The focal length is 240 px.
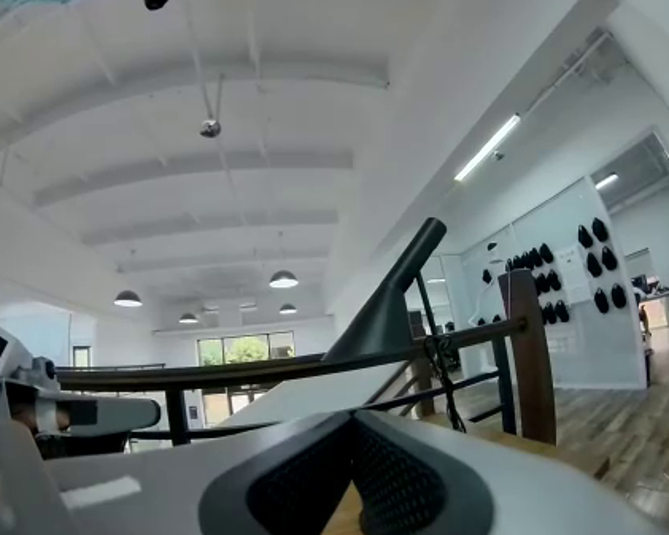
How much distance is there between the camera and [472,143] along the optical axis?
1.426 meters

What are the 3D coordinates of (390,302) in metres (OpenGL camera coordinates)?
(0.092, -0.057, -0.390)

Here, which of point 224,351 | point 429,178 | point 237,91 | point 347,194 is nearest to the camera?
point 429,178

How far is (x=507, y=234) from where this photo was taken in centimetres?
314.6

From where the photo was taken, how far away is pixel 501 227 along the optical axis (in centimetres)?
323.6

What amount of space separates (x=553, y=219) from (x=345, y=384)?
3.260m

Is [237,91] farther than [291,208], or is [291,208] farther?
[291,208]

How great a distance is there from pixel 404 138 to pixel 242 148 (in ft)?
7.742

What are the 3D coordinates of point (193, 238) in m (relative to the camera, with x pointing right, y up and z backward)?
(-3.078, 0.669, -4.921)

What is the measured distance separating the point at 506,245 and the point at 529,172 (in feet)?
3.679

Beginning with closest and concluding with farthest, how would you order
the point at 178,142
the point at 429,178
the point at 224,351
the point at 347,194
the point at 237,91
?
the point at 429,178 → the point at 237,91 → the point at 178,142 → the point at 347,194 → the point at 224,351

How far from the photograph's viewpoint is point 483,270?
3626 mm

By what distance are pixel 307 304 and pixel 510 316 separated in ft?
21.424

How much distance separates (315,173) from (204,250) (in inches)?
130.62

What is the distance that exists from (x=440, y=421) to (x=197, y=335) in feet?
24.184

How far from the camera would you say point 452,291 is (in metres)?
3.905

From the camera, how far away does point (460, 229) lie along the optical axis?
4121 mm

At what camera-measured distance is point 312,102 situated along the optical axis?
2.739 m

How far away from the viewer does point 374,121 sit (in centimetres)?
287.2

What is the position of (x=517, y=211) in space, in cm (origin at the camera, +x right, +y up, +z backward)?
(259.0, 86.2, -291.7)

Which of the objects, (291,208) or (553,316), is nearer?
(553,316)

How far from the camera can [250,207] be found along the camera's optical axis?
180.94 inches

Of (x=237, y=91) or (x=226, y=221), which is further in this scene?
(x=226, y=221)
